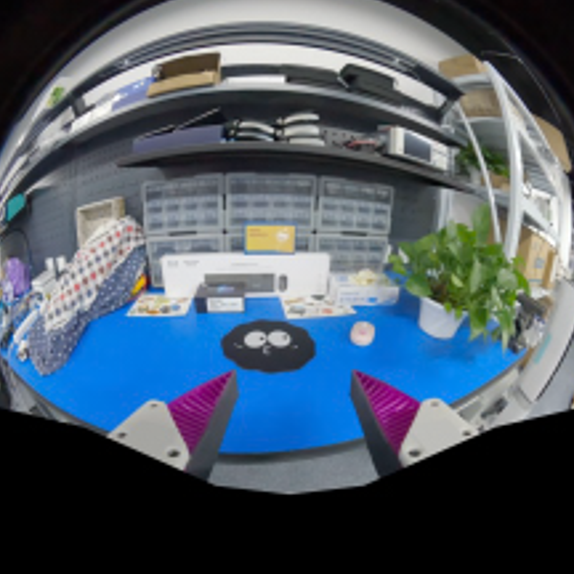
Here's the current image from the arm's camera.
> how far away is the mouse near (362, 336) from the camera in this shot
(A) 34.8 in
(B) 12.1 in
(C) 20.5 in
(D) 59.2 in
(C) 20.5 in
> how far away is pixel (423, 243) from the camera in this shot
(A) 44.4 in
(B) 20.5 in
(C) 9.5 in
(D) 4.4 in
(B) 20.5 in
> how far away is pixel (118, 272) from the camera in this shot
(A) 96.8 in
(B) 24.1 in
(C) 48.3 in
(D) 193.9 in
(B) 24.1 in
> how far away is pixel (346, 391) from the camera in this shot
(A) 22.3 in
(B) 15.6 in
(B) 15.6 in
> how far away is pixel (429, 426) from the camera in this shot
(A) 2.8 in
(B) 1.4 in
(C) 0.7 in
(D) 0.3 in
(A) 2.8 in
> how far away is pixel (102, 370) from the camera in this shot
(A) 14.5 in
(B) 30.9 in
(A) 14.5 in
